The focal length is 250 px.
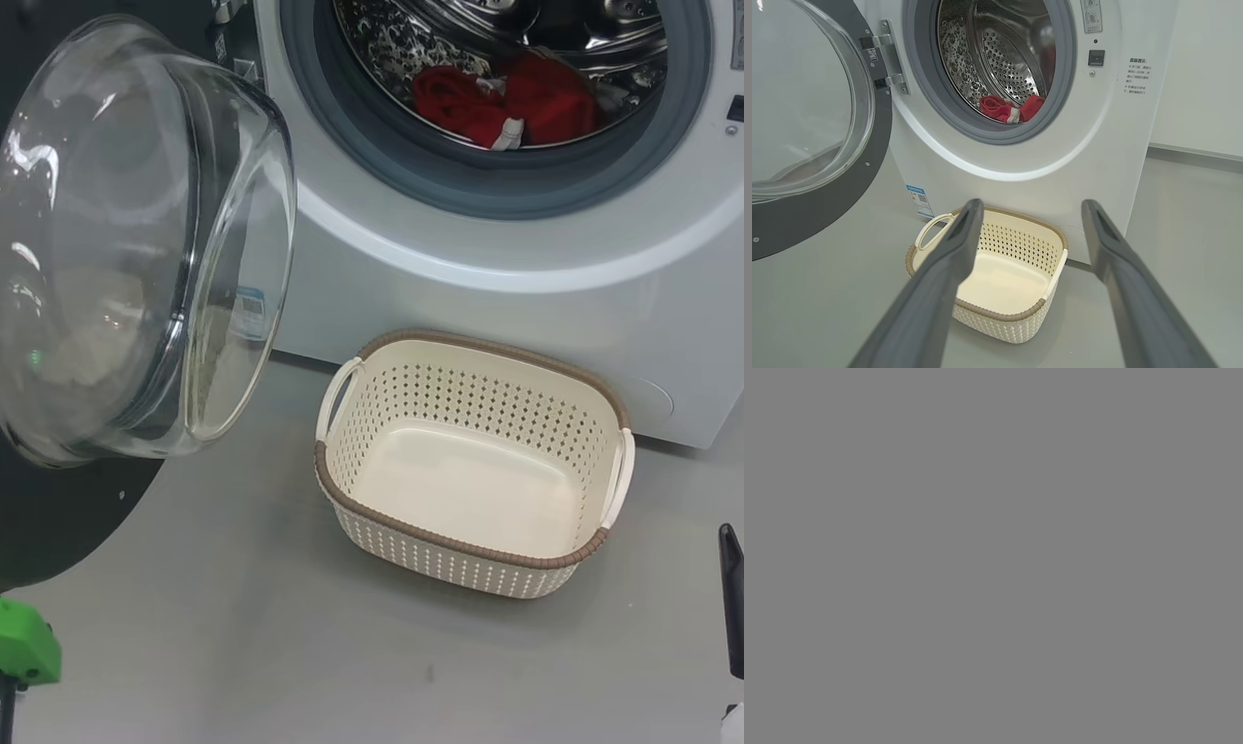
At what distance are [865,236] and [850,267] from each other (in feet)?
0.34

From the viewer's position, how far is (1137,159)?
36.1 cm

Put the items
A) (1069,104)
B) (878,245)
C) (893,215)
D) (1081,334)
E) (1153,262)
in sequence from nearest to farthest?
(1069,104)
(1081,334)
(1153,262)
(878,245)
(893,215)

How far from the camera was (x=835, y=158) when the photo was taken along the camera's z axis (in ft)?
1.43

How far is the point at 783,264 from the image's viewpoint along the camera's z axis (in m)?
0.68

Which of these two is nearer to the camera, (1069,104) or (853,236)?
(1069,104)

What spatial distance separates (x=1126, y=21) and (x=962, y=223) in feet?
1.07

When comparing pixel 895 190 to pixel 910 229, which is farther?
pixel 895 190

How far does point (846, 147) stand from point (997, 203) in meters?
0.30

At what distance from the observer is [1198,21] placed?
628 mm

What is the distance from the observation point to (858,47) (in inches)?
16.82

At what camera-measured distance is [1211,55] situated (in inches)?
25.83

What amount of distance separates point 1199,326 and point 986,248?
46.5cm

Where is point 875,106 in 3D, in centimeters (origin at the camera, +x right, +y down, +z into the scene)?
(-21.8, -13.9, 46.9)

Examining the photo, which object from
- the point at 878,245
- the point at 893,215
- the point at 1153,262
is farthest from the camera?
the point at 893,215

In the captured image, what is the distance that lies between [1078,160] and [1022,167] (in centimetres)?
12.0

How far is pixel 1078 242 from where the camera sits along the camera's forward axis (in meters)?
0.51

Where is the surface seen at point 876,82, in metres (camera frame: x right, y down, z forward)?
(-0.215, -0.180, 0.463)

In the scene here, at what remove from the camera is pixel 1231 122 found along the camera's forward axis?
2.368 feet

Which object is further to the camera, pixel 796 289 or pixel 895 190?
pixel 895 190

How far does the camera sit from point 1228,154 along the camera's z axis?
2.538 feet

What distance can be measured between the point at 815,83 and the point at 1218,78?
995 millimetres

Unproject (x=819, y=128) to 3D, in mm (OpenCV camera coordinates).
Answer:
(-285, -89, 423)
